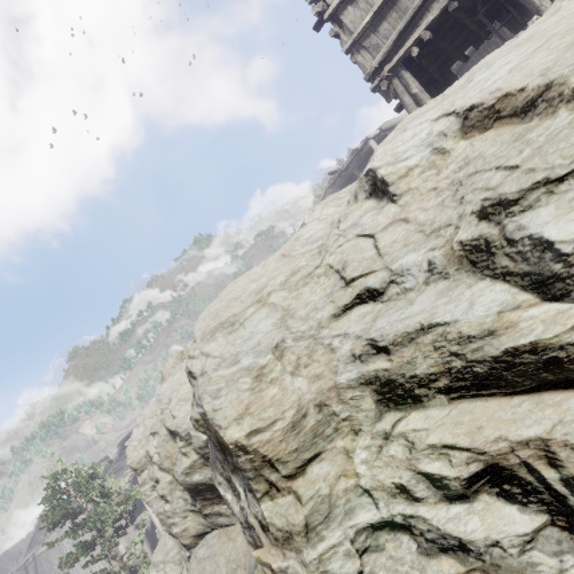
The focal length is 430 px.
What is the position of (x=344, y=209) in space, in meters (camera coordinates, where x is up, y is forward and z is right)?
(0.95, 5.76, 0.70)

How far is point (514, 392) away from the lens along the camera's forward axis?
11.5 feet

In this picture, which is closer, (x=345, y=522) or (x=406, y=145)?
(x=345, y=522)

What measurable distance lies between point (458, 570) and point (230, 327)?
132 inches

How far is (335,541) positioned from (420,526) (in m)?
0.76

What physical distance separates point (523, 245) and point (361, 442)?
2.12 m

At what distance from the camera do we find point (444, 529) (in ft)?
11.0

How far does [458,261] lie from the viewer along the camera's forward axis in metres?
3.90

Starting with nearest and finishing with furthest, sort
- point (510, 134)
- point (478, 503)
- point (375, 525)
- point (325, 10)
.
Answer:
point (478, 503) → point (375, 525) → point (510, 134) → point (325, 10)

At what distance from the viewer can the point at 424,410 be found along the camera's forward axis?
382 cm

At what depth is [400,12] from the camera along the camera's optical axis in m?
11.7

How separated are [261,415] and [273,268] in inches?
98.3

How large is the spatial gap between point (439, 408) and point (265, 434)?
1.56 metres

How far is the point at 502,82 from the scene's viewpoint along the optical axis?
4498 millimetres

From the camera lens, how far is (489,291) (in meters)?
3.65

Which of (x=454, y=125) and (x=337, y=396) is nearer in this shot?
(x=337, y=396)

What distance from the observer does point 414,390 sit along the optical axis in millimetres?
3789

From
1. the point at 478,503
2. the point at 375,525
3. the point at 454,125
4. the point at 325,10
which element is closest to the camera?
the point at 478,503

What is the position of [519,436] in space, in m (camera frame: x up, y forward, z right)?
(-1.11, 3.20, 1.68)

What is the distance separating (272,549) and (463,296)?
2.98 m

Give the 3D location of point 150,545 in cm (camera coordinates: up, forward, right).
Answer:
(-1929, 2891, -1015)

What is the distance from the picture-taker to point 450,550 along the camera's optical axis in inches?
134

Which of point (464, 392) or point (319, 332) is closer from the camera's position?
point (464, 392)
